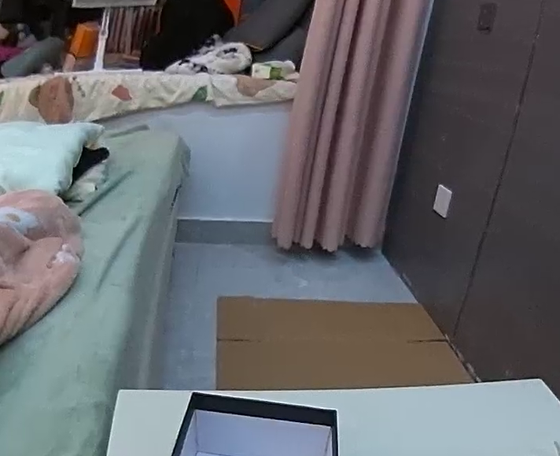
Give the 3D distance separating point (348, 384) and point (466, 213).
A. 0.60 metres B. 0.86 metres
Answer: A.
What's the camera depth reading for point (546, 447)?
A. 3.61 metres B. 0.77 metres C. 1.67 metres D. 0.36 metres
Answer: D.
What's the camera's distance to point (269, 87)?
A. 3.48 metres B. 7.03 metres C. 14.19 metres D. 1.72 metres
Answer: D.
point (348, 384) vs point (464, 211), which is further away
A. point (348, 384) B. point (464, 211)
Answer: B.
How far does point (329, 52) lie from the point of view of this shot?
A. 0.84 metres B. 1.56 metres C. 2.91 metres D. 5.44 metres
Answer: B.
which of point (72, 394) and point (466, 213) does the camera see from farther away
A. point (72, 394) B. point (466, 213)
Answer: B.
Find the real distance, not the image one, between point (329, 52) and point (269, 87).
A. 0.27 metres B. 0.13 metres
Answer: A.
Point (546, 447) and point (464, 211): distance?
A. 2.07 metres B. 1.05 metres
Answer: B.
